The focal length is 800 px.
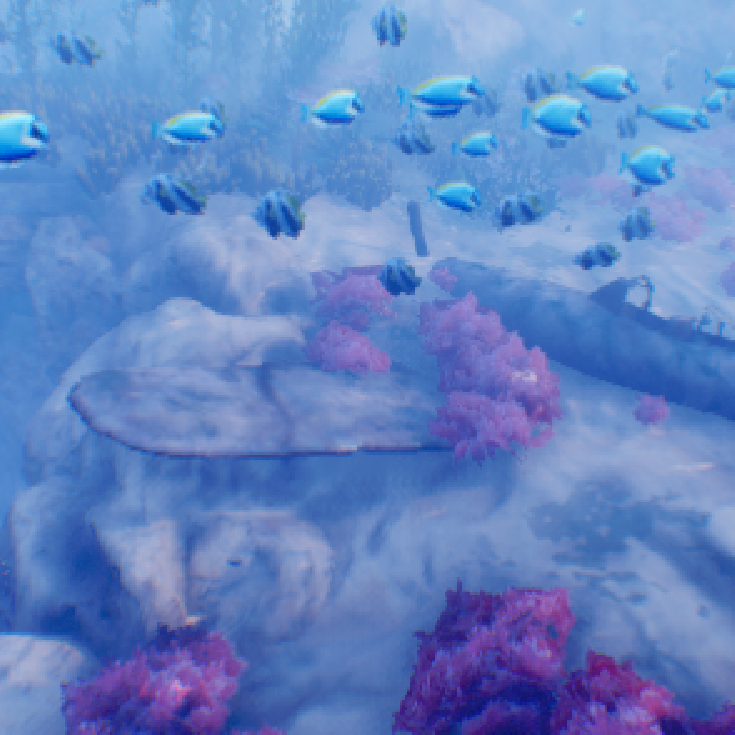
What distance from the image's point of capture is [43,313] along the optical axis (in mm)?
12972

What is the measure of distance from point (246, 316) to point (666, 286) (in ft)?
23.6

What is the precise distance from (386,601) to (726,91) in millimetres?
7518

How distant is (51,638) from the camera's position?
7.72 metres

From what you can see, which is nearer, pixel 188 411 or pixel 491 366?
pixel 188 411

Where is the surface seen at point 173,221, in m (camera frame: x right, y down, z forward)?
(-3.16, -2.50, 13.20)

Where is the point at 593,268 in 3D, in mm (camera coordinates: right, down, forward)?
(3996, -1801, 13692)

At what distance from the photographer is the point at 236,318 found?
1064 centimetres

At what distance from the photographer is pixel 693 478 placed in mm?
7814

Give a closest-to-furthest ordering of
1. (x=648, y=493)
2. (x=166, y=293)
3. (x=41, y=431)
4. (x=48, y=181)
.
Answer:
(x=648, y=493) → (x=41, y=431) → (x=166, y=293) → (x=48, y=181)

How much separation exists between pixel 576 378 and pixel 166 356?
5.23 m

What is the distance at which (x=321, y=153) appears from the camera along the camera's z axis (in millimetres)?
15199

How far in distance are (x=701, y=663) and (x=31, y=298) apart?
40.6 feet

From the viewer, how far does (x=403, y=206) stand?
15273mm

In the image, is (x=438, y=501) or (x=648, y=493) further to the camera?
(x=438, y=501)

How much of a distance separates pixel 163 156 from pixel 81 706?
31.4ft

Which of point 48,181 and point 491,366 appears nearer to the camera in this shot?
point 491,366

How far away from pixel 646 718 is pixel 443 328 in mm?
6250

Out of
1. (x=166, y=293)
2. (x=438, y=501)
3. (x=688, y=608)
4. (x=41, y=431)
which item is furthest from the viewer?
(x=166, y=293)

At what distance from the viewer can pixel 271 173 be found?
13429mm

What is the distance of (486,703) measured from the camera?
208 inches

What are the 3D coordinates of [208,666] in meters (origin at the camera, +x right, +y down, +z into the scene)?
(-1.20, 2.25, 6.67)

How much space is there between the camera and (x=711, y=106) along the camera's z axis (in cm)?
983
